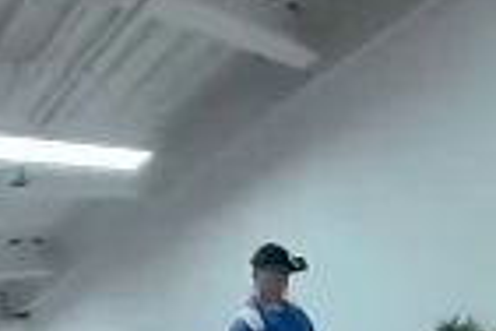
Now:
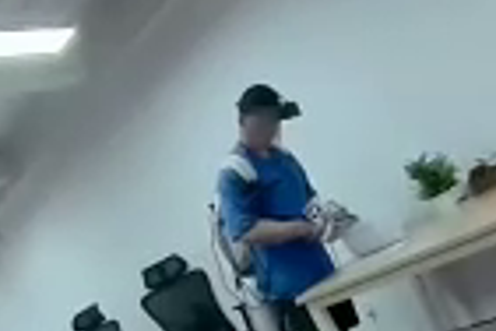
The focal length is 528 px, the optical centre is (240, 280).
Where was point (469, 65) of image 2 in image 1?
out of view
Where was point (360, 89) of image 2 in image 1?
[401, 247]
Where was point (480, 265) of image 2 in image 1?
out of view
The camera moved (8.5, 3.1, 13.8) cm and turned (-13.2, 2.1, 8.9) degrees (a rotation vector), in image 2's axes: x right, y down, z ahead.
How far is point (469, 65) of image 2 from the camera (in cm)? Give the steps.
Match in image 1: out of view, so can't triangulate
Depth ≈ 227.7 cm
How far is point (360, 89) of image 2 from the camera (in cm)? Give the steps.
Match in image 1: (401, 247)
Lens distortion: too large to triangulate
Depth ≈ 264.6 cm
